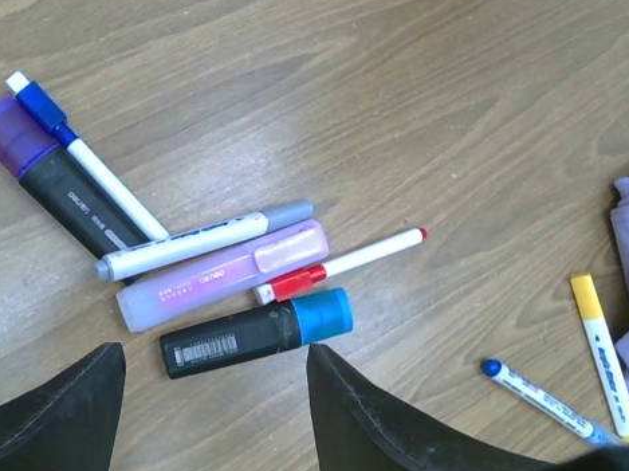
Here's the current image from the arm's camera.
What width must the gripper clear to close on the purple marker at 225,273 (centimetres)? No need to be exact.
~2 cm
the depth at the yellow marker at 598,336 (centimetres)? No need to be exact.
~35 cm
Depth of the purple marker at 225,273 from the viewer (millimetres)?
~275 mm
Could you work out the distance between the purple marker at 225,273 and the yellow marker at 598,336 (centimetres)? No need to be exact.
~26 cm
